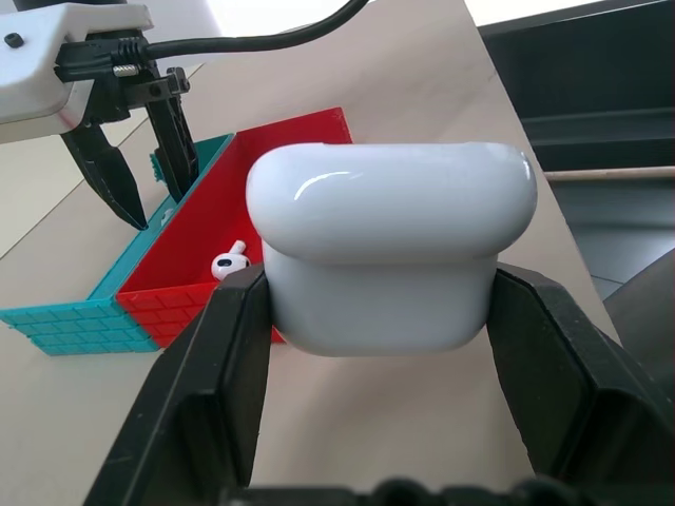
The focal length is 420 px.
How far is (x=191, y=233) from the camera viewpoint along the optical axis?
0.683ft

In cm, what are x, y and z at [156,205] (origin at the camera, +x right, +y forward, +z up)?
(-12.8, 29.3, 3.6)

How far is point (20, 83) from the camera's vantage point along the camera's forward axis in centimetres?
13.2

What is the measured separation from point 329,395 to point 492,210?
0.288 ft

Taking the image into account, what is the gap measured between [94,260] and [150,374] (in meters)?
0.23

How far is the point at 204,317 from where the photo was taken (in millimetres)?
73

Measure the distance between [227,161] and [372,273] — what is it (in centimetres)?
18.8

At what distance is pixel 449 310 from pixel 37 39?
161 millimetres

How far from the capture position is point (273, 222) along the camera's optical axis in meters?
0.07

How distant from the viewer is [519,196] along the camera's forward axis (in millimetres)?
70

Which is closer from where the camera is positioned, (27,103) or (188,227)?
(27,103)

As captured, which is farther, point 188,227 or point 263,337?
point 188,227

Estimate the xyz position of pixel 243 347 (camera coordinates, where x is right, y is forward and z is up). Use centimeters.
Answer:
(-1.6, 7.1, -1.6)

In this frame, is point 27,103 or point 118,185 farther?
point 118,185

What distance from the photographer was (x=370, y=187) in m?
0.07

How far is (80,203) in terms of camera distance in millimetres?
349

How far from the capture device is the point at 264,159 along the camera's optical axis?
0.246 feet
